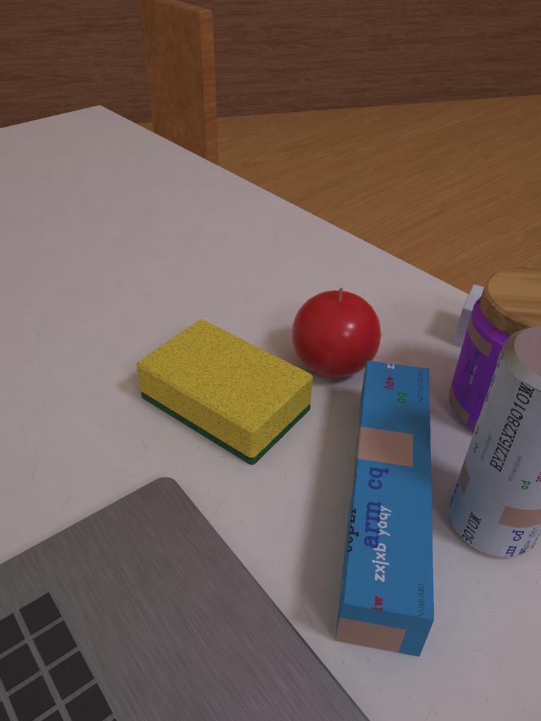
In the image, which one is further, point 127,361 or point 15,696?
point 127,361

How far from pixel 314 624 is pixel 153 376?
0.634 feet

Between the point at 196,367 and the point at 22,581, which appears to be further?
the point at 196,367

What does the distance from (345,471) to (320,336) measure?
96 millimetres

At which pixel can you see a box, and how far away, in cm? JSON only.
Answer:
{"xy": [389, 516], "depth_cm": 32.8}

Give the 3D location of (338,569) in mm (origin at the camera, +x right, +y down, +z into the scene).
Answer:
(39, 119, 348)

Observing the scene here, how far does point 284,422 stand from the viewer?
0.415 m

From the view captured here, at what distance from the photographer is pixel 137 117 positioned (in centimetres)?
302.0

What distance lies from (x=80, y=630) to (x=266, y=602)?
0.095m

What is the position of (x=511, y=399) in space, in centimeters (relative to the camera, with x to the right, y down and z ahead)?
(11.4, 1.8, 28.8)

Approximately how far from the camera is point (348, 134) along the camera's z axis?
9.759ft

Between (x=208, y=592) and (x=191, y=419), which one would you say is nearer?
(x=208, y=592)

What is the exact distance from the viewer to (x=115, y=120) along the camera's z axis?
886mm

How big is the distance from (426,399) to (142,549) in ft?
0.651

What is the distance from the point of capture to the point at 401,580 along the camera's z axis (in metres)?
0.299

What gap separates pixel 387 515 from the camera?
0.328 metres

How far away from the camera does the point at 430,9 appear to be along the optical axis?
3042 millimetres

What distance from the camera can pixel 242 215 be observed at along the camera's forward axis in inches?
26.44
